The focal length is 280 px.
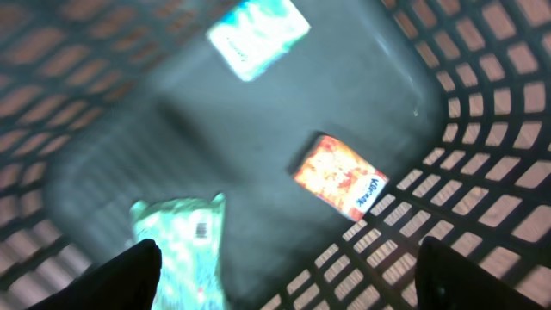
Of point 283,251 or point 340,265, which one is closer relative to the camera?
point 340,265

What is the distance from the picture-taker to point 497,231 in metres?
0.173

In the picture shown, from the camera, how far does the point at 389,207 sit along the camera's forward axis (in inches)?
10.21

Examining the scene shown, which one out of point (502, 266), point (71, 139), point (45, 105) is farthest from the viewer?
point (71, 139)

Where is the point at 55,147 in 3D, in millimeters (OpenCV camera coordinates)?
(-183, -7, 229)

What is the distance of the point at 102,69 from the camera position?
0.193 metres

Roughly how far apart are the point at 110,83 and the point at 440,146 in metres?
0.299

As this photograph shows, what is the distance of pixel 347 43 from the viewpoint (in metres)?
0.280

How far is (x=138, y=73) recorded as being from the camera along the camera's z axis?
0.229m

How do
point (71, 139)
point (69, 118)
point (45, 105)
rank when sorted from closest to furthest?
1. point (45, 105)
2. point (69, 118)
3. point (71, 139)

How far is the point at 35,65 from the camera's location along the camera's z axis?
15.1 cm

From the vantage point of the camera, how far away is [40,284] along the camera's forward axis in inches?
7.84

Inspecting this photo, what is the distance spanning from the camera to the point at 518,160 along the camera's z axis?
0.201 metres

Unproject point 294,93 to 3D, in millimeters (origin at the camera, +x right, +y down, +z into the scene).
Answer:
(17, -61, 276)

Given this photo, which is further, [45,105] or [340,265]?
[340,265]

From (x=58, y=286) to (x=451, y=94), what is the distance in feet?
1.229

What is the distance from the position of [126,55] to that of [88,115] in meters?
0.067

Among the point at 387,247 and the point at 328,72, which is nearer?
the point at 387,247

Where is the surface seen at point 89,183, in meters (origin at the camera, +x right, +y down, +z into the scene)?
(-0.173, 0.026, 0.255)

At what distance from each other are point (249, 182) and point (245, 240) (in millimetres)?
58

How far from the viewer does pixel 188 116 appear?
0.262 metres

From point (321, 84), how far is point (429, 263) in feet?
0.736

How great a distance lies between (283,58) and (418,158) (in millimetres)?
170
